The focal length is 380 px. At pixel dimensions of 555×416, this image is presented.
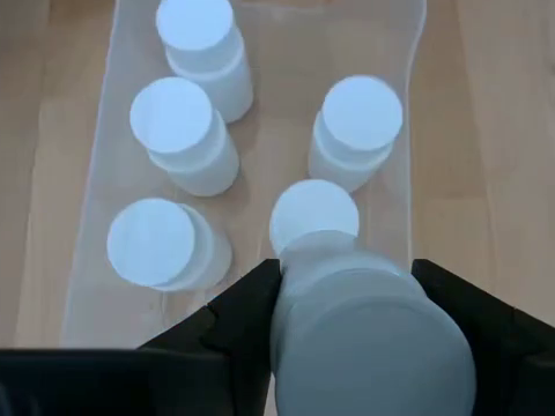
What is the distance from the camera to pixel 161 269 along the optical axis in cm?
15.5

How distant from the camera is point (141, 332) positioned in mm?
219

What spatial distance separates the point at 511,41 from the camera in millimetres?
262

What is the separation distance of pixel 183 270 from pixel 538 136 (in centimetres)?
24.7

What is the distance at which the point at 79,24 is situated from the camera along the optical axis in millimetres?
265

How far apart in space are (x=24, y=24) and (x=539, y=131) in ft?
1.181

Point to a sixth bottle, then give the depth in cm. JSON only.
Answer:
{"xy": [367, 335], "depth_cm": 6.4}

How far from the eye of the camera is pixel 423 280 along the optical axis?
0.089 metres

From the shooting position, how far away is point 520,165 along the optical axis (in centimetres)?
24.0

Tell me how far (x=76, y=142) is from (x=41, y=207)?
45mm

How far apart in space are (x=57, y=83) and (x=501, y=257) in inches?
12.16

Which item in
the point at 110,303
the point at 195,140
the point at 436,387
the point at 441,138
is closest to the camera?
the point at 436,387

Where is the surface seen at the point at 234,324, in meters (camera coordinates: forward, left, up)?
(0.068, 0.008, -0.021)

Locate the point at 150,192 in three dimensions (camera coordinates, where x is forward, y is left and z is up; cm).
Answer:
(23.7, 7.8, 1.0)

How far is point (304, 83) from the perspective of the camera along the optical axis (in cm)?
25.4

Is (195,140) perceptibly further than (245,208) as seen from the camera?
No

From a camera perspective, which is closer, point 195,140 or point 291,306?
point 291,306

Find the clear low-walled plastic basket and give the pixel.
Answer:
[91,202]

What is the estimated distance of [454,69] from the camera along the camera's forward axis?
25.7cm
